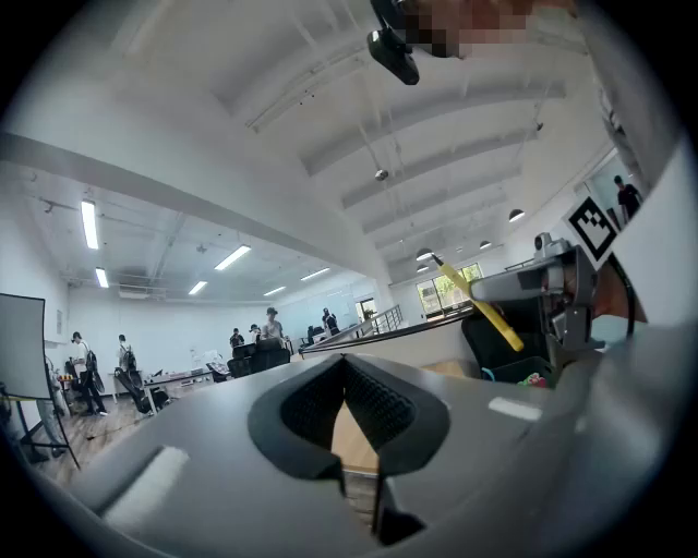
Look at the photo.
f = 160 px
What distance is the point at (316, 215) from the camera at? Roughly 2.49 meters
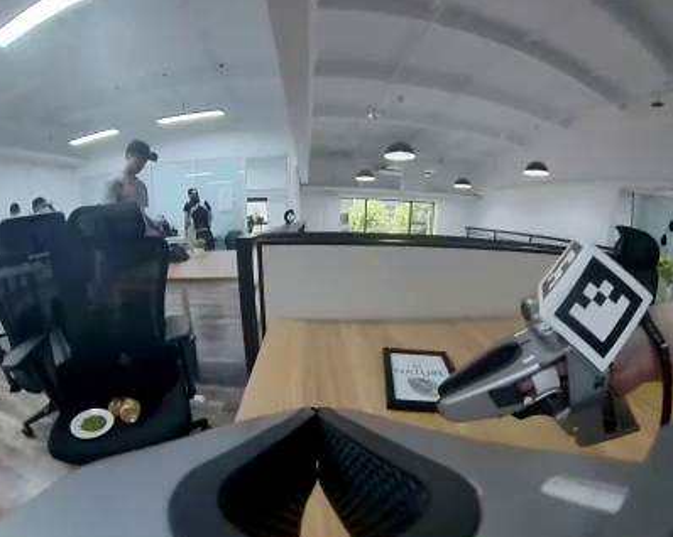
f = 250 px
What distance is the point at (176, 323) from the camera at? Roughly 0.80 meters
